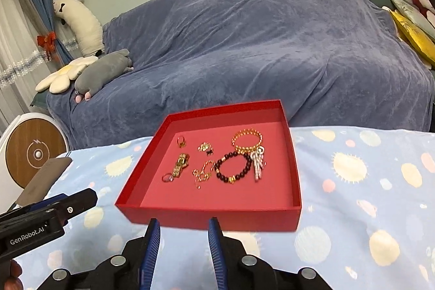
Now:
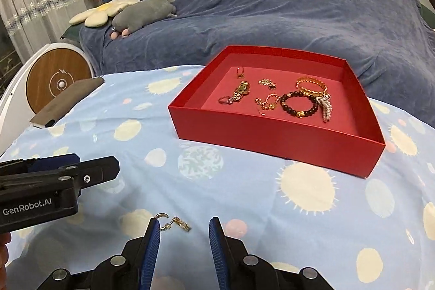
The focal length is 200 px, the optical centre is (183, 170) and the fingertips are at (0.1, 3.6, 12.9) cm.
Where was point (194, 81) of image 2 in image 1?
[138, 166]
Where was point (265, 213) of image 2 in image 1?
[198, 282]
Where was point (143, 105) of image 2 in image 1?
[104, 190]
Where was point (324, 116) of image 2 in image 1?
[256, 174]
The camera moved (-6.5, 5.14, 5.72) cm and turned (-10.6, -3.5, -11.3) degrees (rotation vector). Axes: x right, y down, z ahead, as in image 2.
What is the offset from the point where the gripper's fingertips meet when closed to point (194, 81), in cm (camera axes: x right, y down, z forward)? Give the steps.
In image 1: (138, 166)
Lens distortion: too large to triangulate
Estimated depth ≈ 25.6 cm
Right of the camera ≈ 1.6 cm
Down from the camera ≈ -12.3 cm
From the fingertips = (right, down, depth) - fingertips = (1.6, -12.3, 25.6) - (0.1, 3.6, 12.9) = (1.5, -15.9, 12.7) cm
Between the fingers? no
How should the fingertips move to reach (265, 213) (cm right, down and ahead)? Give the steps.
In image 1: (198, 282)
Lens distortion: too large to triangulate
Estimated depth ≈ 16.3 cm
Right of the camera ≈ 7.2 cm
Down from the camera ≈ 3.8 cm
From the fingertips = (right, down, depth) - fingertips = (7.2, 3.8, 16.3) - (0.1, 3.6, 12.9) = (7.1, 0.2, 3.4) cm
Between the fingers? no
